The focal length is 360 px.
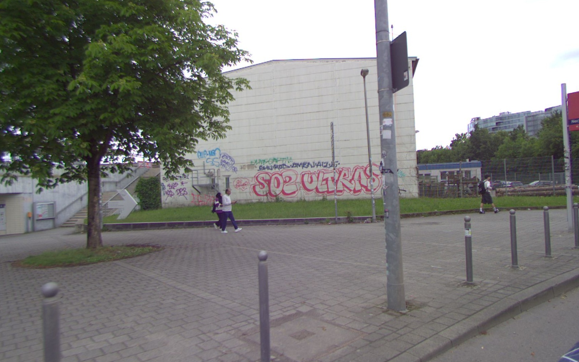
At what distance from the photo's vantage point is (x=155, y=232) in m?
16.0

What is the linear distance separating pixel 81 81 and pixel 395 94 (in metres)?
6.50

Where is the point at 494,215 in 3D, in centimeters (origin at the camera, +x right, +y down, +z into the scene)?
(836, 136, 1464)

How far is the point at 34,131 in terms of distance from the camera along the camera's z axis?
8.27 metres

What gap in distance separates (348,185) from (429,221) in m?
9.46

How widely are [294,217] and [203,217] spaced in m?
4.85

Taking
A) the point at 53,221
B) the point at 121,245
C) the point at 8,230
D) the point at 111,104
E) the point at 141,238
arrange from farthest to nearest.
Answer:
1. the point at 53,221
2. the point at 8,230
3. the point at 141,238
4. the point at 121,245
5. the point at 111,104

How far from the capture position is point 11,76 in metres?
8.38

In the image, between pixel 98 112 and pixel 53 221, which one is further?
pixel 53 221

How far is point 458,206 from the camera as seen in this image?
56.2 feet

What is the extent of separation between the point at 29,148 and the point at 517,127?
7884cm

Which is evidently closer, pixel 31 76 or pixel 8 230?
pixel 31 76

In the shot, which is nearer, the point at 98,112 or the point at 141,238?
the point at 98,112

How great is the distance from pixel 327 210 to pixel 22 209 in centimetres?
1991

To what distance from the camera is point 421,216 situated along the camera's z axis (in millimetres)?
15642

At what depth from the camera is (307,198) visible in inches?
949

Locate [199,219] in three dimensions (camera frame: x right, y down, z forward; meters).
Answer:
(-4.47, 1.84, 17.66)

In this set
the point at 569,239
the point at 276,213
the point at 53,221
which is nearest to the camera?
the point at 569,239

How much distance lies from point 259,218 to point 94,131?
848 centimetres

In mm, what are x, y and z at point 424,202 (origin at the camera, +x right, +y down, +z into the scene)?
(6741, 1049, 17938)

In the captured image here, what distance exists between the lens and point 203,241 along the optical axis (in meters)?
11.6

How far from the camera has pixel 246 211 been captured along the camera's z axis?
18.9 metres

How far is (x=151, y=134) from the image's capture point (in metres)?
9.04
